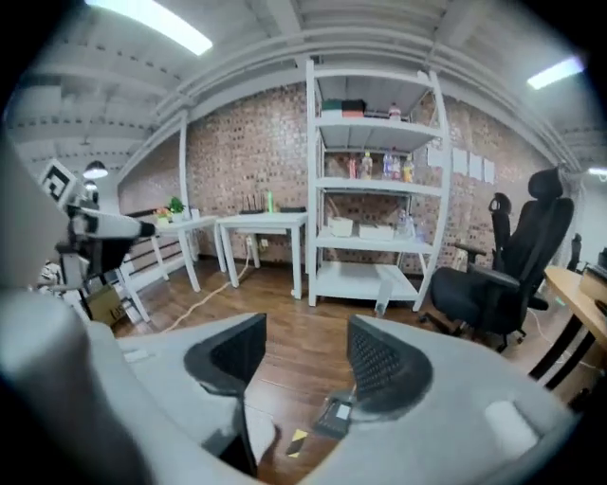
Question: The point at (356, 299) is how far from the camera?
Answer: roughly 129 cm

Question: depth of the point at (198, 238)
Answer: roughly 213 cm

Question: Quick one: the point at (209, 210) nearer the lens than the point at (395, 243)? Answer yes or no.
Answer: no

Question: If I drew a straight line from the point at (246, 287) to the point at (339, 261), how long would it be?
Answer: roughly 111 cm

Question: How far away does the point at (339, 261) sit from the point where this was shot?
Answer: roughly 167 cm

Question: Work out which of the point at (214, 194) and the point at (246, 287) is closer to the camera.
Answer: the point at (246, 287)

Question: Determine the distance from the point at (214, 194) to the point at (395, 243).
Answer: roughly 228 cm

